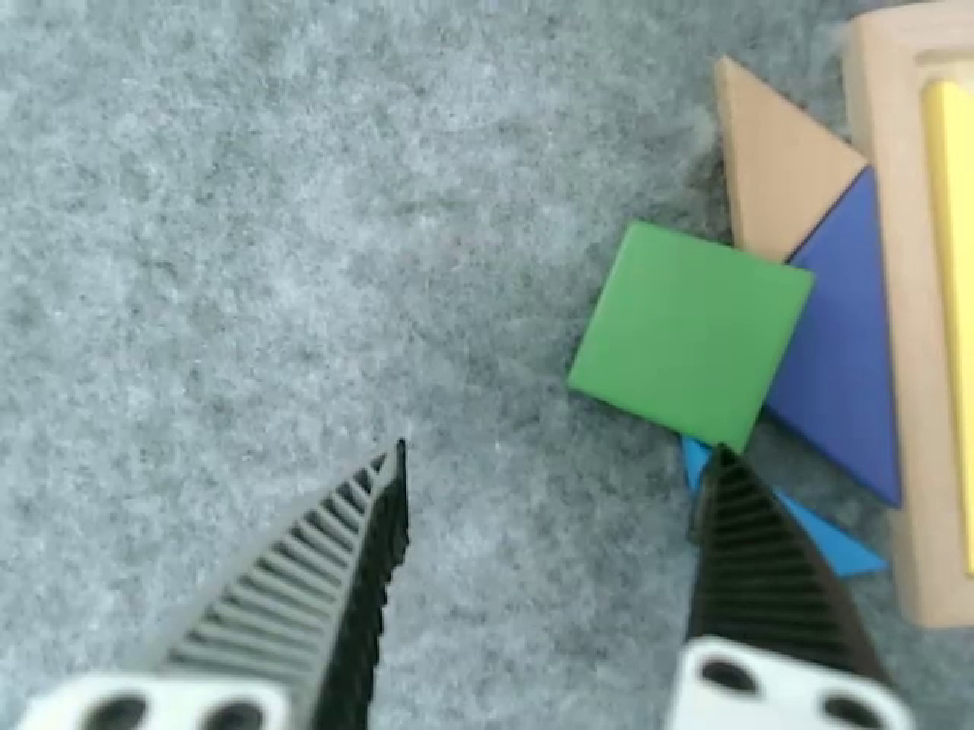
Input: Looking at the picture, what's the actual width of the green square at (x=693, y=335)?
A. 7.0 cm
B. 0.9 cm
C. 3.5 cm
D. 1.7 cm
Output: C.
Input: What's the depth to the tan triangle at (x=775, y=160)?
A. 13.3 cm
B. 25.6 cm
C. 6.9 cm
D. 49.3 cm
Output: A.
